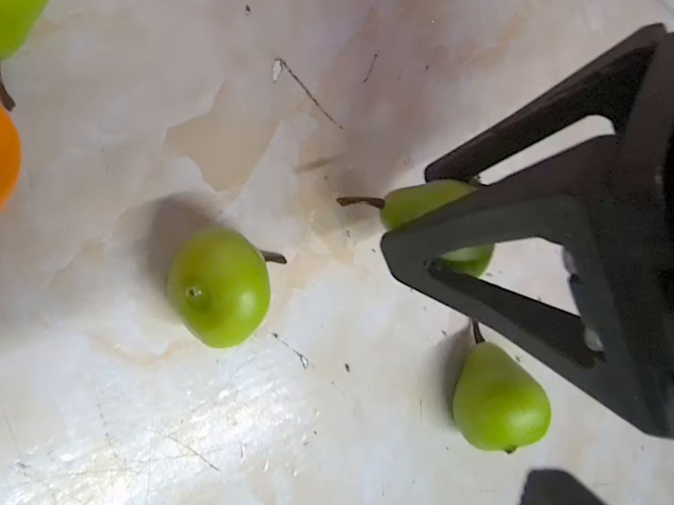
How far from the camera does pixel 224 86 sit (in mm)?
205

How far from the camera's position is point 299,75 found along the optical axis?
22.4cm

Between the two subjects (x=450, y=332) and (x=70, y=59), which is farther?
(x=450, y=332)

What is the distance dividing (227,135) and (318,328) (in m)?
0.069

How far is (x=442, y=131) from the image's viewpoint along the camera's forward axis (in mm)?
270

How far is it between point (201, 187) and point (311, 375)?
7.1 centimetres

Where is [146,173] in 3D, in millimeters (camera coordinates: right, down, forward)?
(-57, -22, 189)

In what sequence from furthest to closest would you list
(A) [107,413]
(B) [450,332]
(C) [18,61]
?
(B) [450,332] > (A) [107,413] > (C) [18,61]

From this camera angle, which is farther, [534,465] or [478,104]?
[534,465]

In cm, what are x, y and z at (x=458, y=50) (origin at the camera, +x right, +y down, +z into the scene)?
(4.7, -7.8, 27.5)

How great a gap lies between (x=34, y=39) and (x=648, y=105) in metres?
0.153

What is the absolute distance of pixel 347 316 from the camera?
0.790 ft

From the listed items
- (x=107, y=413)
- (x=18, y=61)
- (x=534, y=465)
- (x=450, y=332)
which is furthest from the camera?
(x=534, y=465)

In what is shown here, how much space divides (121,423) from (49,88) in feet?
0.298

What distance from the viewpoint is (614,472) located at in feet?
1.125

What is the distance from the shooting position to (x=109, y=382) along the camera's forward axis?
18.5cm

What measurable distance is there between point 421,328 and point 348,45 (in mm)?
102

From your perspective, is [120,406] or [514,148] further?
[514,148]

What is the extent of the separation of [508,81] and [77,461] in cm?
22.1

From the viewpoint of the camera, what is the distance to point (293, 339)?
22.6 cm

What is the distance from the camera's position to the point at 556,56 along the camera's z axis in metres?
0.316

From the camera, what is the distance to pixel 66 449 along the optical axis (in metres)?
0.178

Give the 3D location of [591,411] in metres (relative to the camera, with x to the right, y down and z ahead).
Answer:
(0.106, 0.061, 0.332)
